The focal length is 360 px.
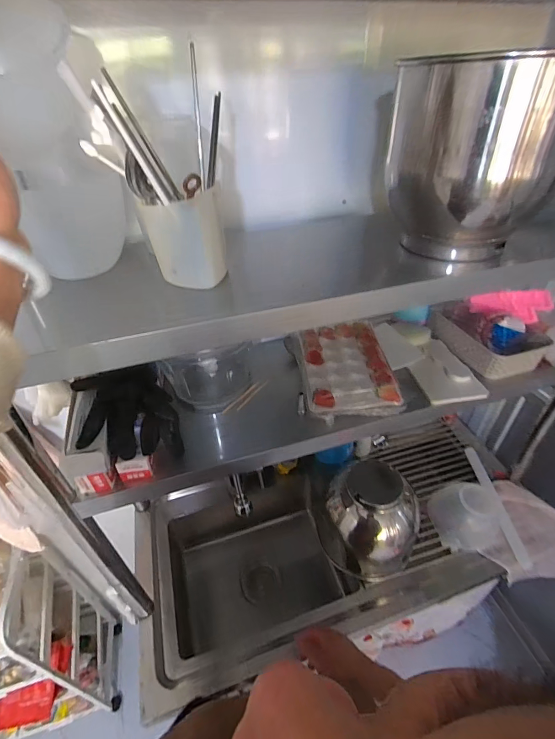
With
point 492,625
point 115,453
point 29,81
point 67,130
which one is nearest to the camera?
point 29,81

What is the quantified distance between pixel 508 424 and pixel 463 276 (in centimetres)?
79.6

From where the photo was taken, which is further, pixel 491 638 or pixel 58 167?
pixel 491 638

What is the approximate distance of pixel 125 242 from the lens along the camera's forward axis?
20.45 inches

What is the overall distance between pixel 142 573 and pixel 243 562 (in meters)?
0.271

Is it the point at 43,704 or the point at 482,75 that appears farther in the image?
the point at 43,704

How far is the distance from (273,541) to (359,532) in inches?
14.50

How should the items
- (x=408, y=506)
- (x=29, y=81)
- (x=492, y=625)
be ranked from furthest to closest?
(x=492, y=625) → (x=408, y=506) → (x=29, y=81)

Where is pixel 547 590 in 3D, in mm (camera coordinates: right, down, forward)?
(898, 736, 1193)

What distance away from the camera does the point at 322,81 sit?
1.866 feet

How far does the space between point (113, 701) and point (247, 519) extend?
78.7 centimetres

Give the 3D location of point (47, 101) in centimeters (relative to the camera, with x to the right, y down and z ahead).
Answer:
(-24.1, -28.2, 37.6)

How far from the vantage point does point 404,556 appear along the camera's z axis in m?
0.788

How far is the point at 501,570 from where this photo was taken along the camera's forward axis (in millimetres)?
795

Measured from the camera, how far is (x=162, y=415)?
1.684 feet

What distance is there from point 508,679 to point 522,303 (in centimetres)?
137.0

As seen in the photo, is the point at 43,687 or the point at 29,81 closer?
the point at 29,81

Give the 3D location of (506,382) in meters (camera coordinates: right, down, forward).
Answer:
(0.665, 0.038, 1.044)

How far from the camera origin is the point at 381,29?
0.551 metres

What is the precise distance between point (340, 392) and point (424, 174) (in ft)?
1.081

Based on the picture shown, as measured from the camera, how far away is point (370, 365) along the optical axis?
629 mm

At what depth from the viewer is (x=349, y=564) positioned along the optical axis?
81.0 cm

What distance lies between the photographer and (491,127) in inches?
15.88
